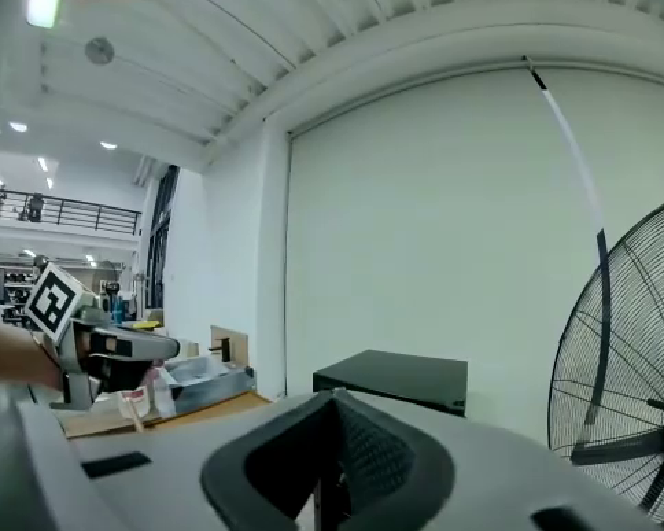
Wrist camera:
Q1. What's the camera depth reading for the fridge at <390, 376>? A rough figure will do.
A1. 50 cm

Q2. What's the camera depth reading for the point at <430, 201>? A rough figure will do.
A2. 95 cm

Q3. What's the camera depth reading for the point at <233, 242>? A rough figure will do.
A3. 149 cm

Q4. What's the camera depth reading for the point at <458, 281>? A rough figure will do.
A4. 83 cm

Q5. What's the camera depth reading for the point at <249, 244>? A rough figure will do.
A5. 137 cm

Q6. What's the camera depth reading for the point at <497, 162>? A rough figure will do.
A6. 78 cm

